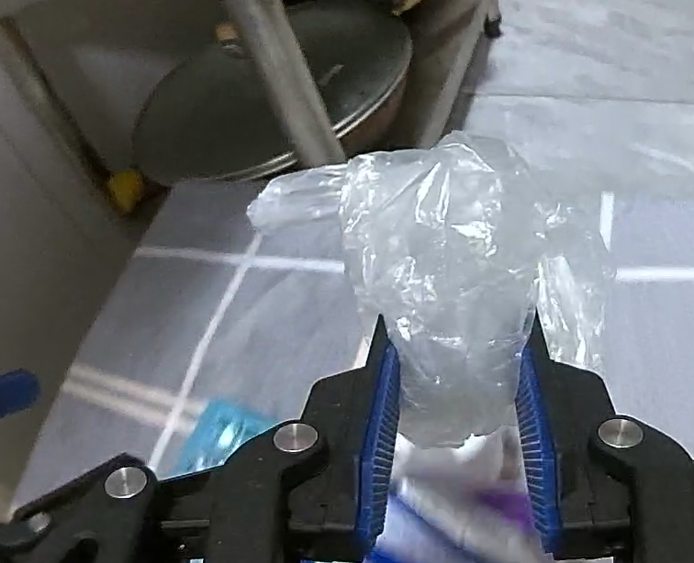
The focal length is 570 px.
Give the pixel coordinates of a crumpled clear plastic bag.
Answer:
(451, 264)

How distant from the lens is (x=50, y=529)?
0.067m

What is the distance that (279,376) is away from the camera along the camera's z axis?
1.159 ft

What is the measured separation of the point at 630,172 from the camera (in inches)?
24.62

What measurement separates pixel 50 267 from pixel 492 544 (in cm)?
64.3

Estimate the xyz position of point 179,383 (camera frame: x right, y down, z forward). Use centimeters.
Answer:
(-11.7, 7.2, 37.6)

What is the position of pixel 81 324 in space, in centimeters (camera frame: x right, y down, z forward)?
(-36.6, 6.9, 71.5)

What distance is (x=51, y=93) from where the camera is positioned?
54.8cm

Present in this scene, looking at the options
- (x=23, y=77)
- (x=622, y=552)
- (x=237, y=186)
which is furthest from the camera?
(x=23, y=77)

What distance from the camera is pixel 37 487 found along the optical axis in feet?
1.185

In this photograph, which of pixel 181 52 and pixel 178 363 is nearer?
pixel 178 363

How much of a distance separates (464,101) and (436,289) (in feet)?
2.517

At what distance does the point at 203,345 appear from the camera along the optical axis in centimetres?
38.7

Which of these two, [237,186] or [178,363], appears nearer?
[178,363]

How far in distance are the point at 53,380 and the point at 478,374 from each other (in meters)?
0.727

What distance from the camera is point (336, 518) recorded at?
72mm

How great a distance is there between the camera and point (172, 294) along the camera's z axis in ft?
1.396

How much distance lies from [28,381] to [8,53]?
42.8cm
